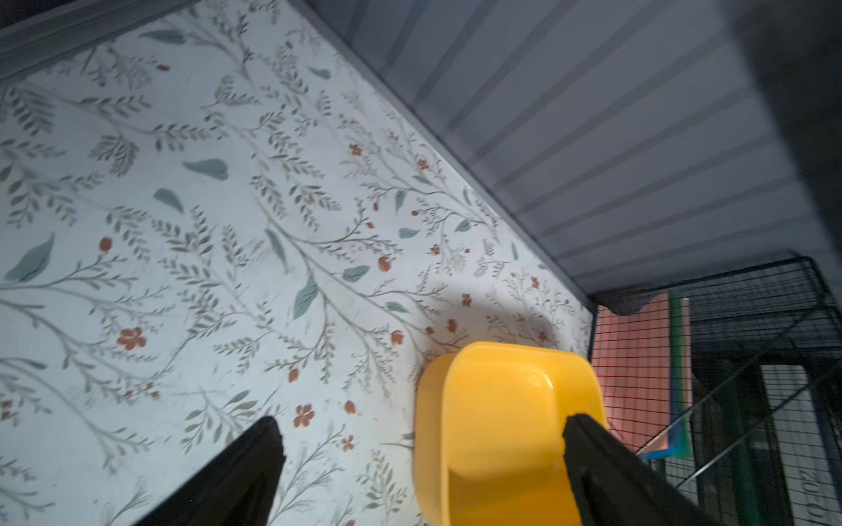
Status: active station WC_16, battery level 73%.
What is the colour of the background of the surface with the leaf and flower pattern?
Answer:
White or very pale grey.
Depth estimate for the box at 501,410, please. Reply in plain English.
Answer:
About 34.5 centimetres.
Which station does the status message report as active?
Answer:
WC_16
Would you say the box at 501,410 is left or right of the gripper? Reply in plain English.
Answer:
Right, as far as I can tell.
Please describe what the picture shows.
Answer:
The picture shows a yellow container on a pale surface with a leaf and flower pattern, with two dark gripper fingers at the lower edge, a grey ribbed panel above and a black wire mesh holder at the right.
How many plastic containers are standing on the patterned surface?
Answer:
There is one plastic container on the patterned surface.
